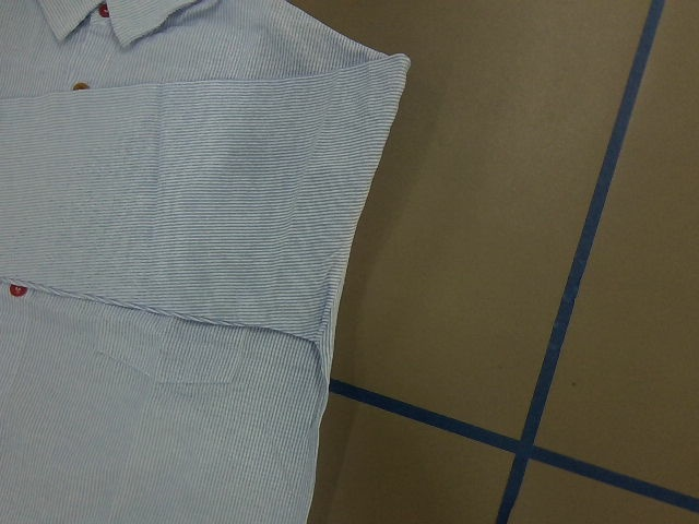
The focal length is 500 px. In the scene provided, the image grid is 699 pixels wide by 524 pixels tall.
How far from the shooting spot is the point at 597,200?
384 mm

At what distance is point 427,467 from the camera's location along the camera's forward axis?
374 millimetres

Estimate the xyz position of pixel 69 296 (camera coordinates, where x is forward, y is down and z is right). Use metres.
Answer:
(0.394, 0.028, -0.220)

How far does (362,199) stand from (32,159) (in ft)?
0.888

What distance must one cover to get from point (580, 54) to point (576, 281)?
0.584 feet

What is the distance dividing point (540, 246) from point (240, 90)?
265 millimetres

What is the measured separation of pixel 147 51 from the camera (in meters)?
0.412

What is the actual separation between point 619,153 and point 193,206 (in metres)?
0.331

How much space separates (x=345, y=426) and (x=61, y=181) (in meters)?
0.297

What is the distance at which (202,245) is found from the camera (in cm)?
39.3

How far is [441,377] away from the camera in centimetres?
37.9

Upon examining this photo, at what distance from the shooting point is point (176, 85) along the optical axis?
1.340ft

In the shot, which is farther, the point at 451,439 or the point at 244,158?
the point at 244,158

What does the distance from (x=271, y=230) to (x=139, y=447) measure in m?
0.190

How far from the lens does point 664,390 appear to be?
0.369 metres

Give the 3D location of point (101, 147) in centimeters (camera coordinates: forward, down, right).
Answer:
(40.6, -9.1, -20.1)

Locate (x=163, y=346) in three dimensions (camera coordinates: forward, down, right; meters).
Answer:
(0.381, 0.065, -0.142)

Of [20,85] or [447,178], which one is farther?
[20,85]

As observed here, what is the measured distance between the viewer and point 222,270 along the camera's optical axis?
39.1cm

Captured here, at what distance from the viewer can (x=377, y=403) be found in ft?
1.246

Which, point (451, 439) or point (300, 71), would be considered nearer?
point (451, 439)
